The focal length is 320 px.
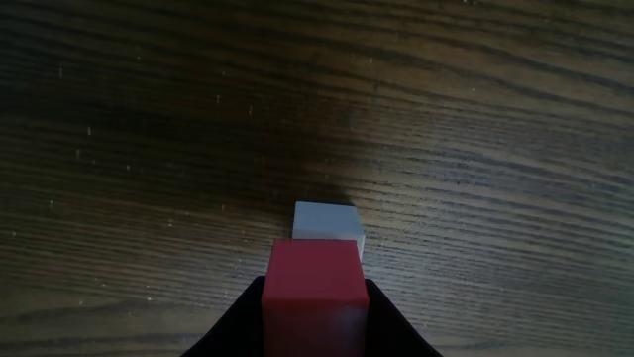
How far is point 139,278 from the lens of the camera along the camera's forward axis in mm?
148

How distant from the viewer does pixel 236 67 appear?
121 mm

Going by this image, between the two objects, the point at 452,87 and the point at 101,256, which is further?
the point at 101,256

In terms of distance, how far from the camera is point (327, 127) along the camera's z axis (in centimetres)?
12.8

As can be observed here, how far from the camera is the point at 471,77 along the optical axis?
0.403 ft

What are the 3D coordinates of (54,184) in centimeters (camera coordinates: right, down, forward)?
(-10.9, 0.2, 13.5)

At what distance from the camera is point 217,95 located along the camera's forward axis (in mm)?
124

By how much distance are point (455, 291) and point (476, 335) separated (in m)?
0.030

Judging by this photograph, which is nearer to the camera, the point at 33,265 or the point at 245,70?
the point at 245,70

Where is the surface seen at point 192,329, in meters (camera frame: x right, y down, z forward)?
(-0.059, 0.074, 0.157)

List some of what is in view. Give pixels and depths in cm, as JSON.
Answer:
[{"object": "grey cube", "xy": [325, 220], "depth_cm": 12.4}, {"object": "red cube", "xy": [314, 287], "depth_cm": 8.4}]

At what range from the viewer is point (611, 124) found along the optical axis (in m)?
0.128

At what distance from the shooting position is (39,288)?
150 millimetres

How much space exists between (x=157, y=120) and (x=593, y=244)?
19.8 centimetres

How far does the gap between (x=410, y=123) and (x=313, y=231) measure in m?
0.058

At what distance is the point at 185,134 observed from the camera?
129 mm

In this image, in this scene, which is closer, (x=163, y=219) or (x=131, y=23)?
(x=131, y=23)

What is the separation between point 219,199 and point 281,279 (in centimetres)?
6.3
